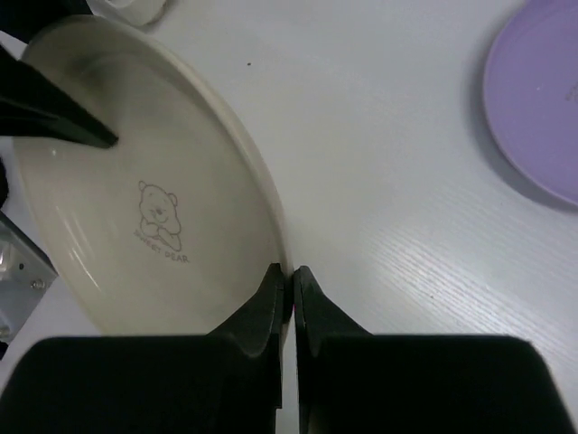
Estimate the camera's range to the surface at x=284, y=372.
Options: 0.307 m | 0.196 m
0.307 m
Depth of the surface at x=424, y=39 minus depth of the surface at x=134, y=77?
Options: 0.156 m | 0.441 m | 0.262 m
0.156 m
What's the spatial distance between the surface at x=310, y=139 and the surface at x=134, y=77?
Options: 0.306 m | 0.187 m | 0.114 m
0.187 m
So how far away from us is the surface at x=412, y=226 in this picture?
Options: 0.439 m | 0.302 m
0.302 m
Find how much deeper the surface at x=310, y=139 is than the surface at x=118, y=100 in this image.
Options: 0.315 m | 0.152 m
0.152 m
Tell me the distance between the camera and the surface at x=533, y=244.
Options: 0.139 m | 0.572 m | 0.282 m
0.282 m
